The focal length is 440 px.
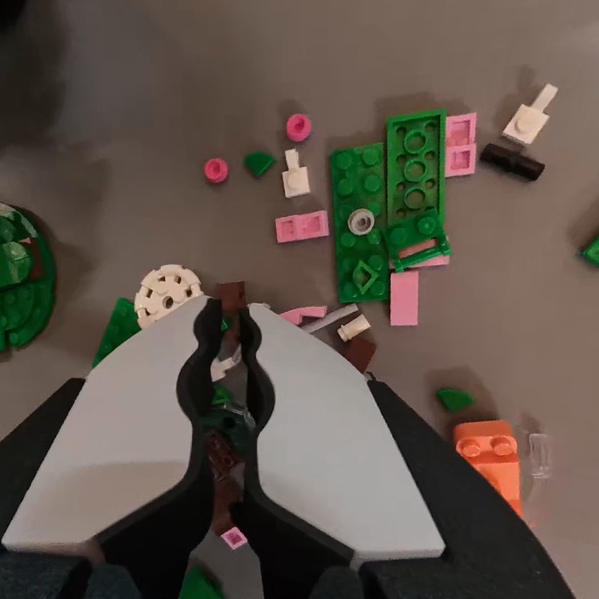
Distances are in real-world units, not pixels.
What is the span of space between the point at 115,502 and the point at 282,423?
3.3cm

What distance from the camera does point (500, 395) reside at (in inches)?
5.78

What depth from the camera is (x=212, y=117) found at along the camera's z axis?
0.158m

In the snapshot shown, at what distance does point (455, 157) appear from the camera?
14.3 centimetres

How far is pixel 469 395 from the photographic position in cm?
14.6

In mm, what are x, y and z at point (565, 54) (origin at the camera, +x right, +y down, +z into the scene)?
(70, -65, 140)

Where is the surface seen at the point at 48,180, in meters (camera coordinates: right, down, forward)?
(-0.103, -0.049, 0.171)

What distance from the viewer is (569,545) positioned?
14.5cm

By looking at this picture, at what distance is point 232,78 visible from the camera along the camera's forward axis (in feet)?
0.511

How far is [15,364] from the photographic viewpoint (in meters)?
0.179

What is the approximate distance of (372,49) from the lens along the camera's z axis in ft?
0.486

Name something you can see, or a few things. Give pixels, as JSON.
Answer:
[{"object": "crowded brown brick", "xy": [231, 292]}]
